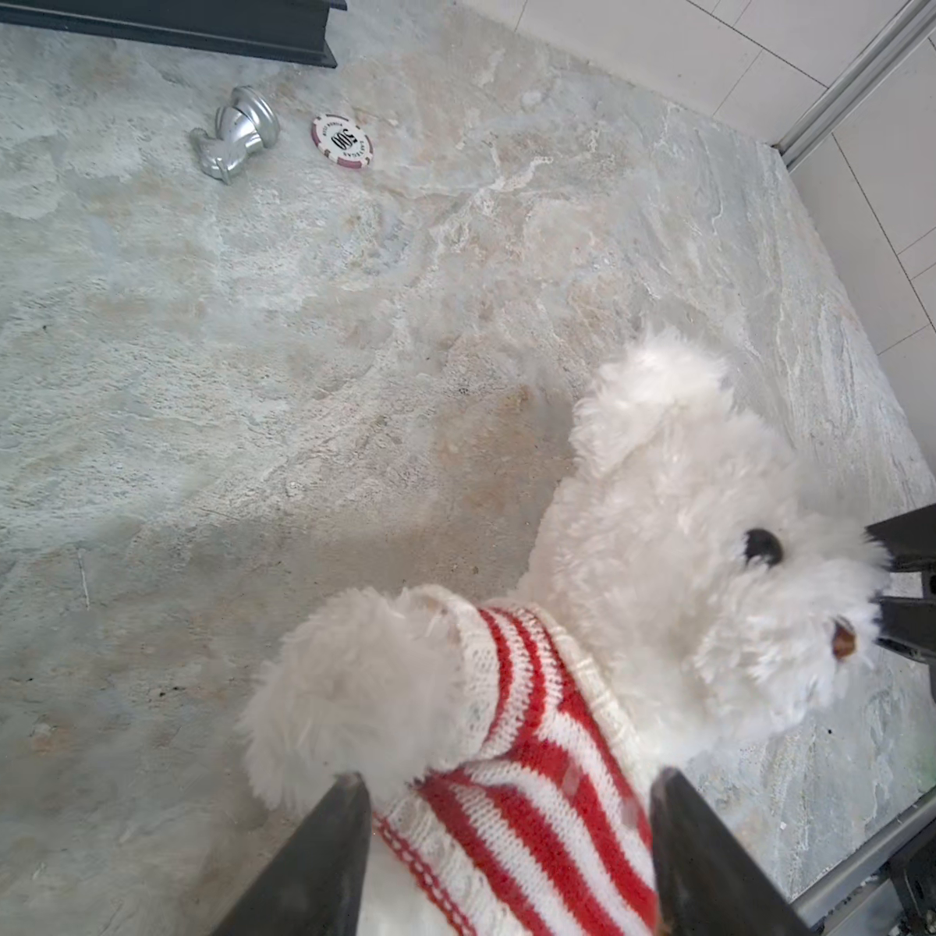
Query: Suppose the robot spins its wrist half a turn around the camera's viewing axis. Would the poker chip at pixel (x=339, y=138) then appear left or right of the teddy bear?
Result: Right.
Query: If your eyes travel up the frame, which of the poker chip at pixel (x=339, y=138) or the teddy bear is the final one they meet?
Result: The poker chip.
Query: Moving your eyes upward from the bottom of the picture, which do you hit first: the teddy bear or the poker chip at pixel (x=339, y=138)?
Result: The teddy bear.
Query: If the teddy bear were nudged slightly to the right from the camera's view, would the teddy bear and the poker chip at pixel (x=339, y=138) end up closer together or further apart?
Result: Further apart.
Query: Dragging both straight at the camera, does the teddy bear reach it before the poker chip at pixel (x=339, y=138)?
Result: Yes.
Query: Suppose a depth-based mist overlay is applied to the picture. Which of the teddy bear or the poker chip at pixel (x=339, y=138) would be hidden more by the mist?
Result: The poker chip.
